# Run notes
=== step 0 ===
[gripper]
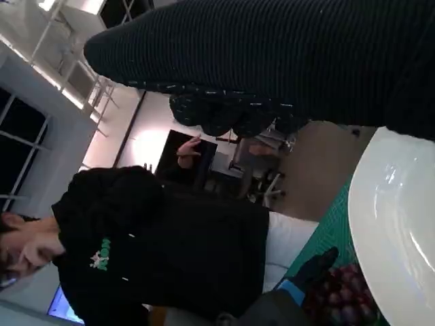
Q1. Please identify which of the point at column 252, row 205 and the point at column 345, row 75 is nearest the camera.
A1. point at column 345, row 75

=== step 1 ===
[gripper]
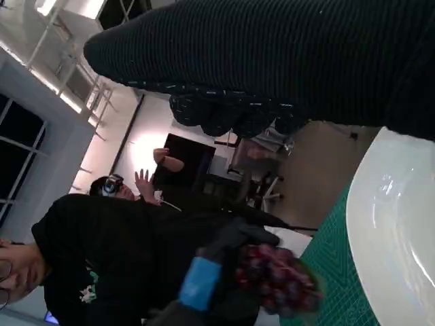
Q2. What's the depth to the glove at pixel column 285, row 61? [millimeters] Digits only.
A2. 69

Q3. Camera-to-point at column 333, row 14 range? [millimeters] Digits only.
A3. 64

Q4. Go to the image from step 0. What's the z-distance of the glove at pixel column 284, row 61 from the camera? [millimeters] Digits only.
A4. 70

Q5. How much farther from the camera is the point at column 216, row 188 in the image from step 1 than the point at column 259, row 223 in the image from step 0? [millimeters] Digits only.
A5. 2920

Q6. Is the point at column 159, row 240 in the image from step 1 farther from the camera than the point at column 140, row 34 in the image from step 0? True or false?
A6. True.

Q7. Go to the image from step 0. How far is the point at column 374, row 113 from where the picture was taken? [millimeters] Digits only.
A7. 67

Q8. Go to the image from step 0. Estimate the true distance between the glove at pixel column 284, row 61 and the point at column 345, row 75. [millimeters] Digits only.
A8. 15

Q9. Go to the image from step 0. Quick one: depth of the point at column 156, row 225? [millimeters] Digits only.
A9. 639

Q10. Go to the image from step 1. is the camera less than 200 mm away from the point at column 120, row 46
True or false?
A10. True.

